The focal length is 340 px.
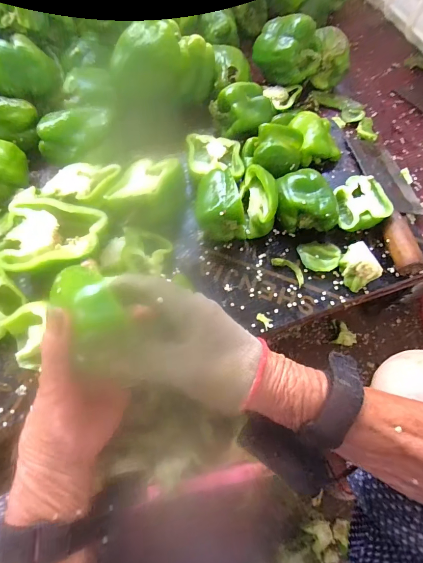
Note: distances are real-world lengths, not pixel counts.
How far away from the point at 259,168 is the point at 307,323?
19.7 cm

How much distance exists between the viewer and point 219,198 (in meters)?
0.396

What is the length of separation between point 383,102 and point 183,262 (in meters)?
0.526

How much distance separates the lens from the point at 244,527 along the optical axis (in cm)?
55.9

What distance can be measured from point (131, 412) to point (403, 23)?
0.816m

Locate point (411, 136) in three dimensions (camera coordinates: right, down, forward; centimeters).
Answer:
(34.7, -25.3, 58.8)

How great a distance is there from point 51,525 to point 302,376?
0.195 metres

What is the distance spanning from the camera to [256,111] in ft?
1.675

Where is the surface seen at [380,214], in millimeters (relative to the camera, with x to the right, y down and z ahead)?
(218, -86, 435)

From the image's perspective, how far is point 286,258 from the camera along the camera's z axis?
1.422 ft

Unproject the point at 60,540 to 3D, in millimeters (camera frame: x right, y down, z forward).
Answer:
(-101, 173, 225)

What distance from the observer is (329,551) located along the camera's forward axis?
0.568 meters

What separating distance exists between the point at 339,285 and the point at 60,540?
368mm

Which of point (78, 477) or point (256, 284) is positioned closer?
point (78, 477)

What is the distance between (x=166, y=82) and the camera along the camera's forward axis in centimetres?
48.4

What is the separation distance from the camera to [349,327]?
2.575 ft

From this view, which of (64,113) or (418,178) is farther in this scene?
(418,178)

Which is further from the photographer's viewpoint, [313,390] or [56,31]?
[56,31]

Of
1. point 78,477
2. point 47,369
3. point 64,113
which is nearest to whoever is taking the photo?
point 47,369

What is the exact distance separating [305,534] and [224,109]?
0.706 m

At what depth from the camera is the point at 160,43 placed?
18.12 inches

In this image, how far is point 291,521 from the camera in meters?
0.577

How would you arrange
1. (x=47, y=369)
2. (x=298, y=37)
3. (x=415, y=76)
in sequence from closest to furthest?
(x=47, y=369) → (x=298, y=37) → (x=415, y=76)
